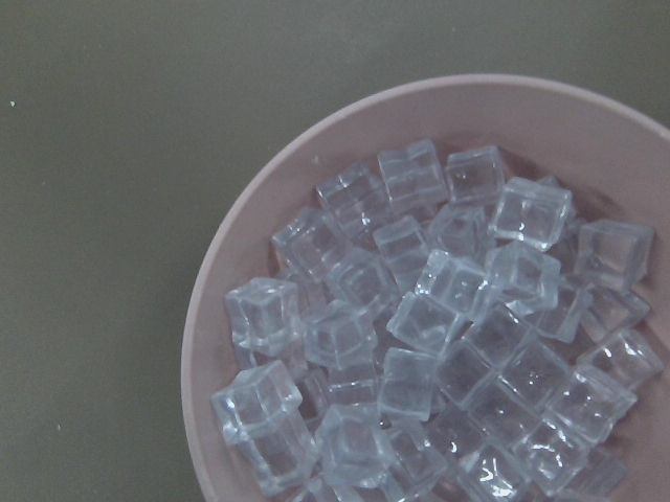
Estimate the real-world distance between the point at (587, 382) and the point at (257, 160).
1. 4.0 inches 2. 7.9 inches
2. 7.9 inches
How far does the camera sit from the point at (587, 382)?
1. 11.4 inches 2. 7.7 inches
2. 7.7 inches
How far from the camera would you say the point at (142, 326) is?
1. 10.7 inches 2. 21.6 inches 3. 89.0 inches 4. 43.9 inches
1. 10.7 inches
In the actual world, the point at (216, 268) is how far from the point at (142, 326)?
1. 15.2 inches 2. 4.6 inches 3. 8.3 inches 4. 2.5 inches
2. 4.6 inches
i need the depth for the point at (432, 209)
1. 4.0 inches 2. 8.2 inches 3. 1.9 inches
2. 8.2 inches
How far is the point at (649, 279) from where the picture was taken?
1. 24.1 inches 2. 7.8 inches 3. 16.6 inches 4. 11.4 inches
2. 7.8 inches
How far back from the lens is the point at (257, 160)?
1. 17.5 inches 2. 11.1 inches 3. 7.0 inches 4. 27.7 inches
2. 11.1 inches
What's the camera's distance to the point at (216, 268)?
1. 7.1 inches 2. 3.3 inches
1. 7.1 inches
